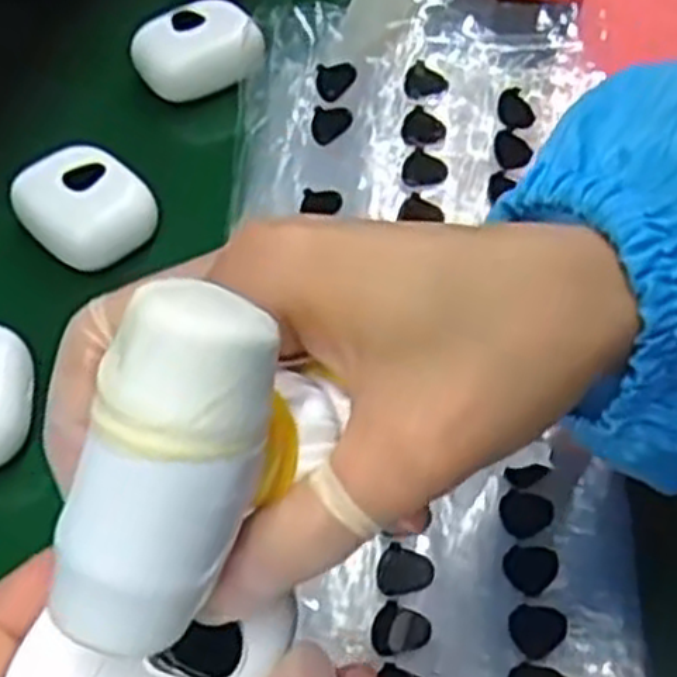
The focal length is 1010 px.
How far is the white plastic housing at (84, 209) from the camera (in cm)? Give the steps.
Endpoints: (38, 160), (132, 255)
Real size ~ 5.6 cm
Size in pixels = sqrt((132 - 38)**2 + (255 - 160)**2) = 134 px
Depth = focal length * real size / size in pixels = 1010 * 5.6 / 134 = 42.2 cm
